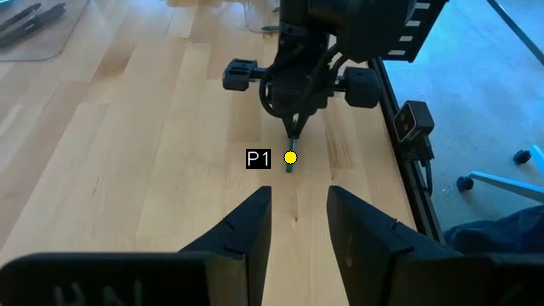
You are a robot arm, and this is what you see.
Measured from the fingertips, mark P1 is 0.264 meters away.
